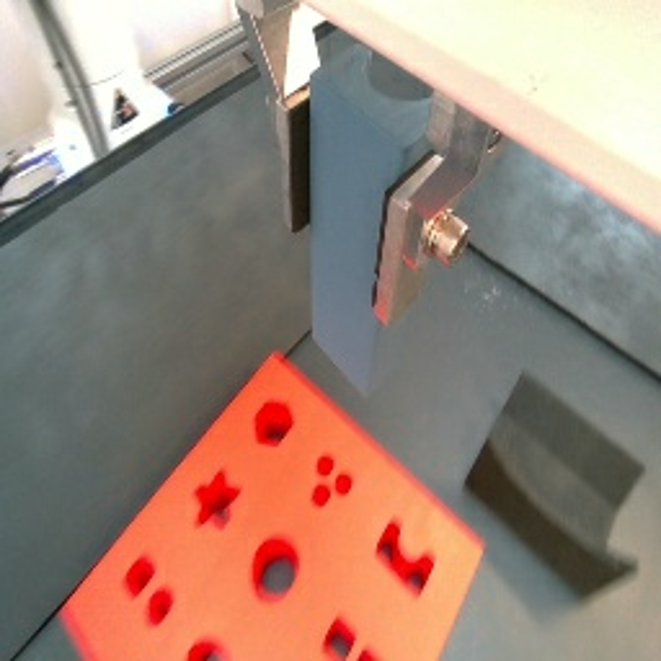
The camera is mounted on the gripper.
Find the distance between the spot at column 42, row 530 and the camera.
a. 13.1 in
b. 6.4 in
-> a
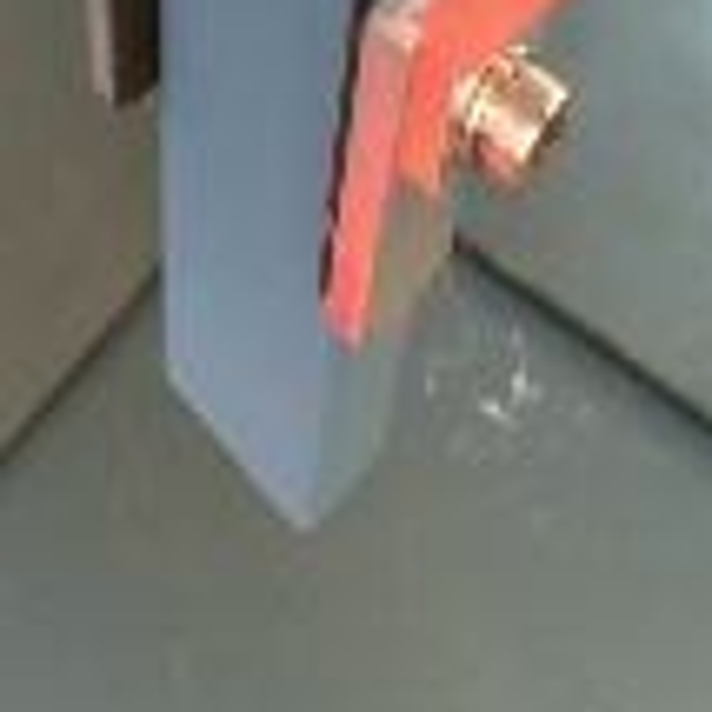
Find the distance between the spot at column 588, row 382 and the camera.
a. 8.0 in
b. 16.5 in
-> b
